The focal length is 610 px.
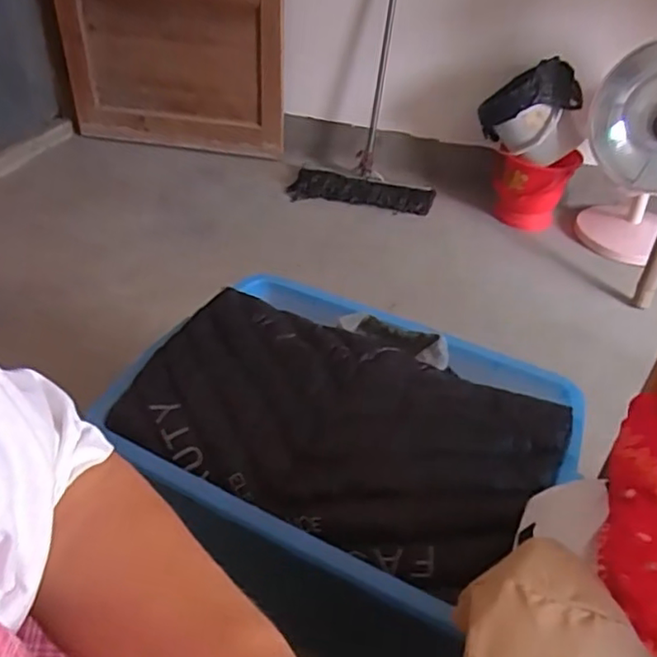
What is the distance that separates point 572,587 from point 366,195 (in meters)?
1.828

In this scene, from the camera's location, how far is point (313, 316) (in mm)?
1014

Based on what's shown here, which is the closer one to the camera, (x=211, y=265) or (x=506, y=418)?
(x=506, y=418)

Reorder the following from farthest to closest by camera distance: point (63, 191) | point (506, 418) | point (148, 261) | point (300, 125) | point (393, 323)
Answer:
1. point (300, 125)
2. point (63, 191)
3. point (148, 261)
4. point (393, 323)
5. point (506, 418)

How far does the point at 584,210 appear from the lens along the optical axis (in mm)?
2091

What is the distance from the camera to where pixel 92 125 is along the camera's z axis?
227.5cm

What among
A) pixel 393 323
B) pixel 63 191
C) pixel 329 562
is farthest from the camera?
pixel 63 191

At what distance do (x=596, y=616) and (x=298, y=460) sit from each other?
44.1 centimetres

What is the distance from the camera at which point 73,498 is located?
1.080ft

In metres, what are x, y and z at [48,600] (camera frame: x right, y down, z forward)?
(-0.145, 0.141, 0.317)

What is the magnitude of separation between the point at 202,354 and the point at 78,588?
0.580 meters

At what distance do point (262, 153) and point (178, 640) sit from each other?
7.240 feet

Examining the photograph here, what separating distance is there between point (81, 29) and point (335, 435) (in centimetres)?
187.6

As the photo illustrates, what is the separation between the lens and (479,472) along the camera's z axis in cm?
77.2

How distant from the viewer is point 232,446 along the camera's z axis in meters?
0.773

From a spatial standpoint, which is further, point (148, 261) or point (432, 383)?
point (148, 261)

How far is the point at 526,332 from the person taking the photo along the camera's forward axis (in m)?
1.803

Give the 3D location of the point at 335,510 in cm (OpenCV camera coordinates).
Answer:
(0.8, 21.6, 72.6)

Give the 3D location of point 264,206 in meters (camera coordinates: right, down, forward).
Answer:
(-0.214, -0.407, 2.050)

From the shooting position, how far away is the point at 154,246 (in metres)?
1.819

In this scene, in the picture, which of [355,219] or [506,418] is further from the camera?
[355,219]

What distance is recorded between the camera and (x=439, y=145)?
2.130 meters

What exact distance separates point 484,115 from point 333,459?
1519 millimetres
